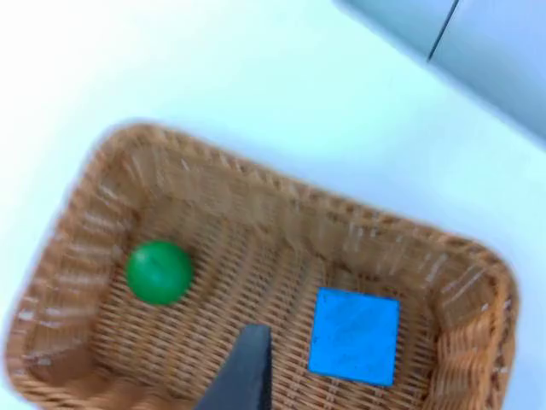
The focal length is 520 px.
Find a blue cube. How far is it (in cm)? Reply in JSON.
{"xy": [356, 335], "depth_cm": 30.3}
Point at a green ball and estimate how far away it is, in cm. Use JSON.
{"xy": [159, 272], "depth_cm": 33.4}
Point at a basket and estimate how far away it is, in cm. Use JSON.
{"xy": [460, 358], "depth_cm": 33.4}
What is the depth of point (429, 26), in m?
0.437
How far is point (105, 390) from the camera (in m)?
0.327
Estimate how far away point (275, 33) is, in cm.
42.4
